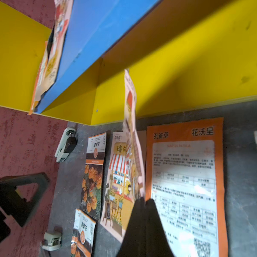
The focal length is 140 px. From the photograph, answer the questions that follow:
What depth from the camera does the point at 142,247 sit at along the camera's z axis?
0.204 feet

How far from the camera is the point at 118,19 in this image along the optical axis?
69 millimetres

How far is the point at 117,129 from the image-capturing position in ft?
1.045

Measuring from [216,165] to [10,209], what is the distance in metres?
0.262

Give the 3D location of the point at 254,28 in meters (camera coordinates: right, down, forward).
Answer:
(0.122, -0.091, 0.125)

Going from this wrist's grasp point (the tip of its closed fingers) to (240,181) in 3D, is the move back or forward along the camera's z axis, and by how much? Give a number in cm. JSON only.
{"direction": "forward", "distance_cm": 2.9}

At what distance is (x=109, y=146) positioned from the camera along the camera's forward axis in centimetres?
33.5

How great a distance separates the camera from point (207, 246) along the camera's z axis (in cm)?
13.6

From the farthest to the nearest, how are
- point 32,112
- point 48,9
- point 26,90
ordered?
point 48,9 > point 26,90 > point 32,112

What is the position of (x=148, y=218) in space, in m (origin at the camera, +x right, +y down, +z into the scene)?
(0.011, 0.044, 0.075)

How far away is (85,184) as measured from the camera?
394 millimetres

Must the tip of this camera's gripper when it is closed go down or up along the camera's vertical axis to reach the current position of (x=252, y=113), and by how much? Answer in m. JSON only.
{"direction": "up", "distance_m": 0.062}

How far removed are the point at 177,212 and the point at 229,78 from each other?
152 millimetres

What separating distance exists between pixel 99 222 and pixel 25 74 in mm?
340

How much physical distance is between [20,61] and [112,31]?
1.172 feet

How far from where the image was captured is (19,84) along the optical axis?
0.337 meters

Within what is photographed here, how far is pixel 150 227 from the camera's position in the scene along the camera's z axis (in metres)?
0.070

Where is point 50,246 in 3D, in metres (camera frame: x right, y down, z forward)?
(-0.225, 0.320, 0.453)

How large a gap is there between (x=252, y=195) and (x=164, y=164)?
0.100 meters

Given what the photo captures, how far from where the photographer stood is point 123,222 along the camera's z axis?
245 millimetres

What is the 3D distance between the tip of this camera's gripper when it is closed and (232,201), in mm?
94

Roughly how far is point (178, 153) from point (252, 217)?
0.292ft

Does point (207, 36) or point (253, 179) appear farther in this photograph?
point (207, 36)

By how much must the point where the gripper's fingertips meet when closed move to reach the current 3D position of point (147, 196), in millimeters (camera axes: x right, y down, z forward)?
(18, 44, 117)

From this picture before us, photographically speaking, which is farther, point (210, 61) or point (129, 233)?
point (210, 61)

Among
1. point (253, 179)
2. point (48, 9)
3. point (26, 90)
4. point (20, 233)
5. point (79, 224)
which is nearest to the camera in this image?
point (253, 179)

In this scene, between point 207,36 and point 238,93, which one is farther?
point 207,36
